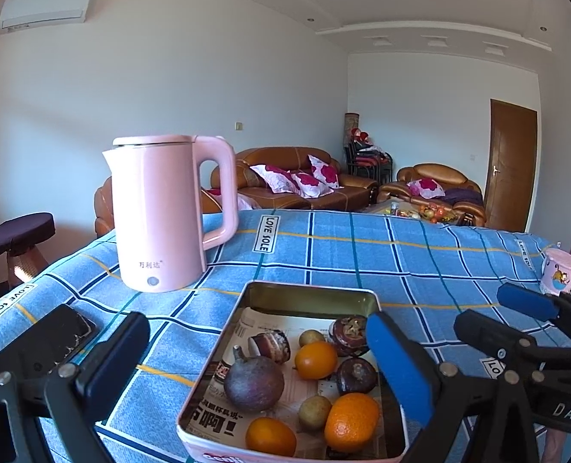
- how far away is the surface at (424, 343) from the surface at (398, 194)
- Straight line: 3.32 meters.
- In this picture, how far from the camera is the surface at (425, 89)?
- 3.39 meters or so.
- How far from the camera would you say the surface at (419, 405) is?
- The surface at (419, 405) sits about 0.06 meters away.
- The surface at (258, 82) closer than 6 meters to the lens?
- yes
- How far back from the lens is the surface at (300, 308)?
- It's about 0.30 meters away.
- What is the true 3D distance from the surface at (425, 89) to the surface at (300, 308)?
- Close to 4.56 meters.
